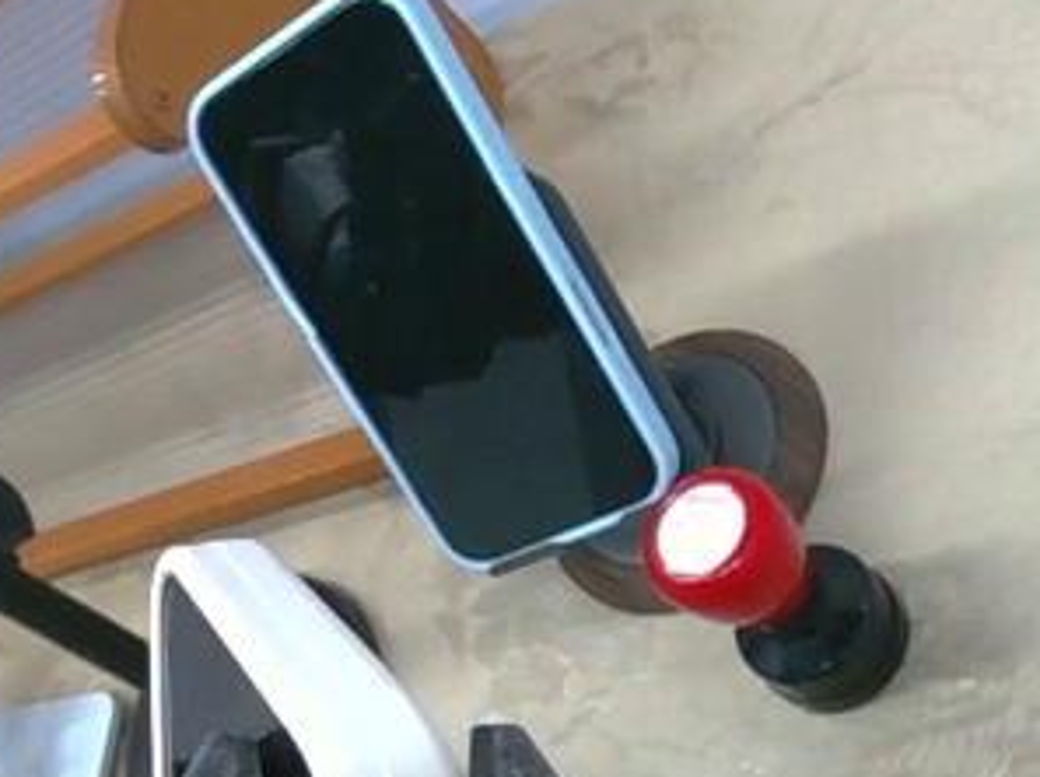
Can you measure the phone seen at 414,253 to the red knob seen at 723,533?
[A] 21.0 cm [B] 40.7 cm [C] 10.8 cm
C
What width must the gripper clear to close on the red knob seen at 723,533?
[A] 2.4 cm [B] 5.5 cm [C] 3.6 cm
C
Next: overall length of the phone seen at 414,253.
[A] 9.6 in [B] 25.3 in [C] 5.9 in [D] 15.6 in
C
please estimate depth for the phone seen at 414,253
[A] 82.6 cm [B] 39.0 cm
B
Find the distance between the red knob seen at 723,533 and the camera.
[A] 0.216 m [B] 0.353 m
B
